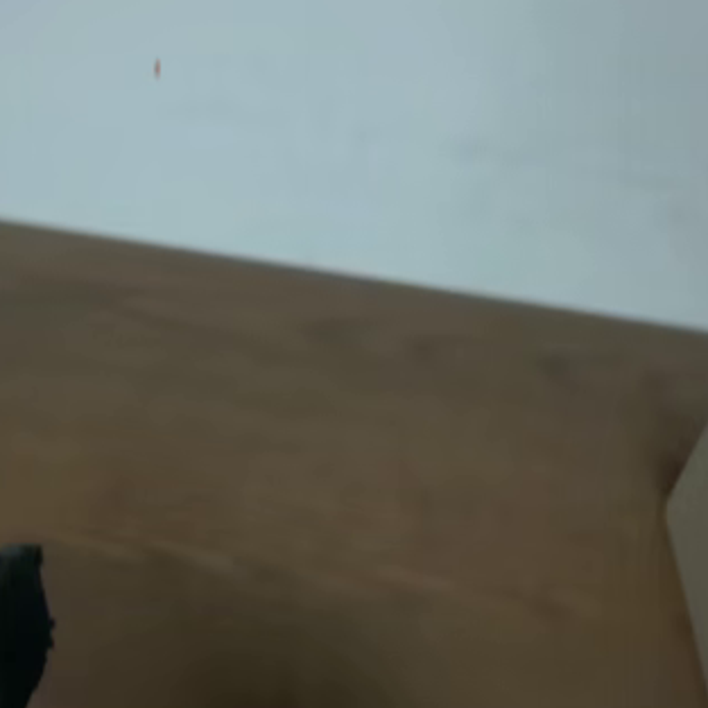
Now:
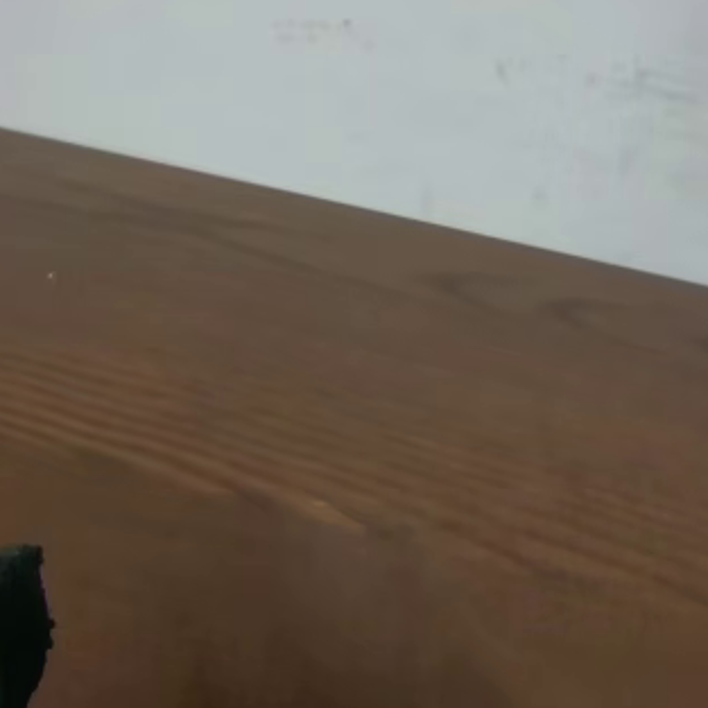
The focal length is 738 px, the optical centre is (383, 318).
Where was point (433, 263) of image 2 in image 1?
[313, 312]
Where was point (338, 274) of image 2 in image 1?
[228, 333]
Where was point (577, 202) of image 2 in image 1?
[437, 245]
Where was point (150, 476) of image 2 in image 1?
[75, 550]
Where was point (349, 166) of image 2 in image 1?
[234, 224]
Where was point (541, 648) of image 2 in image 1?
[392, 654]
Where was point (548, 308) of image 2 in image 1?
[413, 347]
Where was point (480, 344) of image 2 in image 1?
[352, 391]
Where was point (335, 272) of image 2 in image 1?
[226, 331]
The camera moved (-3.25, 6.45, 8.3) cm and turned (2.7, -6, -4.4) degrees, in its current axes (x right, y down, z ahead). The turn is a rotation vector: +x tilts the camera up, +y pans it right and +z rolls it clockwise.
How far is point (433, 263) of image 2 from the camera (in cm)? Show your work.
In image 1: (313, 312)
Lens distortion: small
Without the rotation = (313, 312) rotated by (-2.7, 6, 4.4) degrees = (390, 344)
Parallax in y = 344 − 263 = 81 px
Pixels from centre = 344 − 318 = 26 px
Depth = (focal length × move down − pixels from centre × move ahead) ÷ parallax = (738 × 6.45 − 26 × 8.3) ÷ 81 = (4760.1 − 215.8) ÷ 81 = 4544.3 ÷ 81 = 56.1 cm
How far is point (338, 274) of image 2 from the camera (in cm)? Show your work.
In image 1: (228, 333)
Lens distortion: small
Without the rotation = (228, 333) rotated by (-2.7, 6, 4.4) degrees = (305, 358)
Parallax in y = 358 − 274 = 84 px
Pixels from centre = 358 − 318 = 40 px
Depth = (focal length × move down − pixels from centre × move ahead) ÷ parallax = (738 × 6.45 − 40 × 8.3) ÷ 84 = (4760.1 − 332) ÷ 84 = 4428.1 ÷ 84 = 52.7 cm
